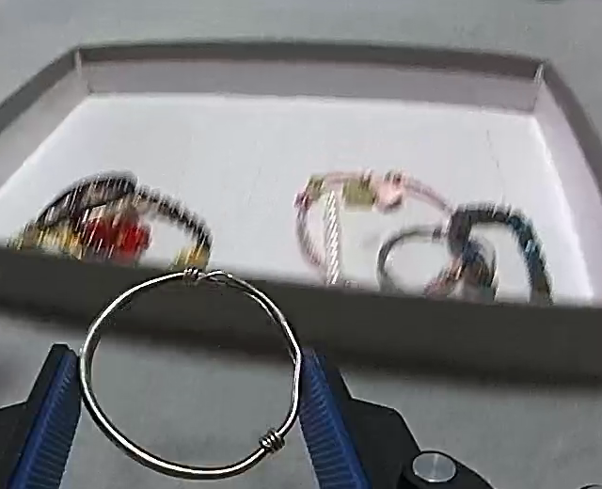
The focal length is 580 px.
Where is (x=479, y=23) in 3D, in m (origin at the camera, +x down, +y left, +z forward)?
(-0.188, -0.163, 0.466)

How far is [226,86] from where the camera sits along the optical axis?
1.117 feet

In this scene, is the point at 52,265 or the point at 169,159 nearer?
the point at 52,265

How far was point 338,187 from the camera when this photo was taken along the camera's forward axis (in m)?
0.270

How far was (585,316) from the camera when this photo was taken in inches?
6.52

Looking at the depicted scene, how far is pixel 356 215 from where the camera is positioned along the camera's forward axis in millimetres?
254

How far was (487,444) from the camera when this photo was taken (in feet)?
0.560

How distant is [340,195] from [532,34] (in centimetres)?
30.3

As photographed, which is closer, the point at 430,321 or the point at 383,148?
the point at 430,321

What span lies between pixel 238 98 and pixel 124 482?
245 millimetres

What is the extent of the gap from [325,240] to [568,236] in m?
0.111

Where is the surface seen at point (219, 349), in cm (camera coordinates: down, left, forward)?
(3.7, 2.8, 20.0)

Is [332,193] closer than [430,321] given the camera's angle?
No

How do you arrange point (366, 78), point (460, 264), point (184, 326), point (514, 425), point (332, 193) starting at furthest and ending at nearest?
point (366, 78) → point (332, 193) → point (460, 264) → point (184, 326) → point (514, 425)

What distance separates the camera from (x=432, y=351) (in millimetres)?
187

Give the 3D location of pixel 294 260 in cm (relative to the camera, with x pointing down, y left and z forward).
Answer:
(0.6, 0.2, 23.3)

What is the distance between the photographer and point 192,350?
200 mm

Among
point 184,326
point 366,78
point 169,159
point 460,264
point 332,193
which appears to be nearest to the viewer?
point 184,326

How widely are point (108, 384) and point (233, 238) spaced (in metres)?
0.085

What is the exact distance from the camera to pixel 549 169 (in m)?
0.280

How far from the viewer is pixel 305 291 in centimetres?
17.5

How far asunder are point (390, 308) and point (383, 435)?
3.29 inches

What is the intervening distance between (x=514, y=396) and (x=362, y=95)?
205 millimetres
